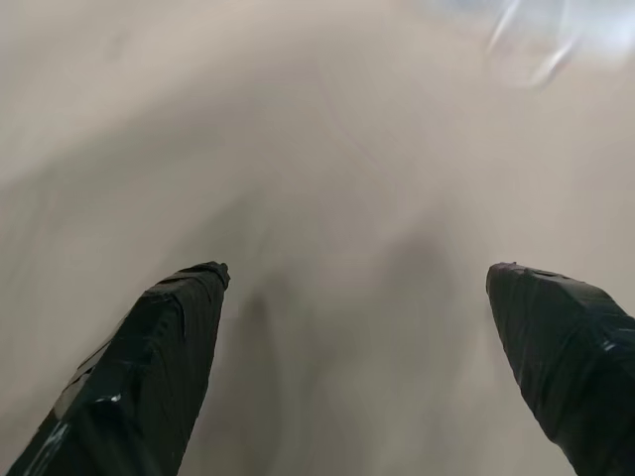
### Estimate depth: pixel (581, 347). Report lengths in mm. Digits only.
65

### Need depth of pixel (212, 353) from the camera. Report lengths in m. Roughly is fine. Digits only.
0.09

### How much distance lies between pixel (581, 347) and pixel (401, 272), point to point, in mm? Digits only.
58

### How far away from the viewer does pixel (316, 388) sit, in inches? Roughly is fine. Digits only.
4

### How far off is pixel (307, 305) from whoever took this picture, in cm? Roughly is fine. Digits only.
12

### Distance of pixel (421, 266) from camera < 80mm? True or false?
false

